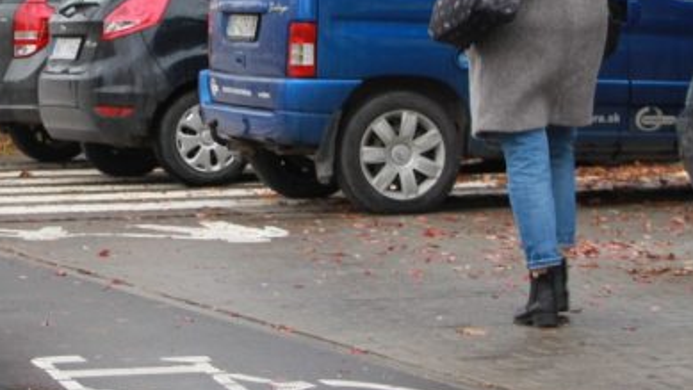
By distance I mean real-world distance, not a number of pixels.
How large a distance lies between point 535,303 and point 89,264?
288 cm

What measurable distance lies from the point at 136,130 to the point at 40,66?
1.78 m

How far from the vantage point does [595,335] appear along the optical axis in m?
8.50

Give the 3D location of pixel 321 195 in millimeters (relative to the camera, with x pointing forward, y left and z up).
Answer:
(14549, 157, 0)

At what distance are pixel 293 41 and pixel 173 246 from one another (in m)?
1.88

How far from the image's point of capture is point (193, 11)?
1526 cm

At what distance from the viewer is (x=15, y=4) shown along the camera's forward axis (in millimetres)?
17409

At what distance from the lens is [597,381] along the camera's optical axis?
7.48m

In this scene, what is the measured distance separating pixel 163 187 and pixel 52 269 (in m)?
4.92

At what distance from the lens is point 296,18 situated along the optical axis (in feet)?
42.6

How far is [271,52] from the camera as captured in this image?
1314cm

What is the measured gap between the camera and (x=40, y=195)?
15084mm

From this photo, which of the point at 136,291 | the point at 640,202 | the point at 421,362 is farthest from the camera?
the point at 640,202

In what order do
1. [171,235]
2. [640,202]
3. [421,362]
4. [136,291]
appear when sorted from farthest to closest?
[640,202] → [171,235] → [136,291] → [421,362]

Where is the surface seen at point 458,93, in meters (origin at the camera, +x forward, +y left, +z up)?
(13.50, -0.65, 0.59)

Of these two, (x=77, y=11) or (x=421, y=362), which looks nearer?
(x=421, y=362)

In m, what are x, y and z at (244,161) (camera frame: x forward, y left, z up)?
(15.61, 0.68, 0.23)

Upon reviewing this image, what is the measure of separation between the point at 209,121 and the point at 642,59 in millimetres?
2599

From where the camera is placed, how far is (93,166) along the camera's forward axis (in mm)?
17593

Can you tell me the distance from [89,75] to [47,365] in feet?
25.5

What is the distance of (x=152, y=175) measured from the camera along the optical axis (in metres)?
16.7

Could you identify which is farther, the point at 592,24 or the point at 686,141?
the point at 686,141

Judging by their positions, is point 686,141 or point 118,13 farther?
point 118,13
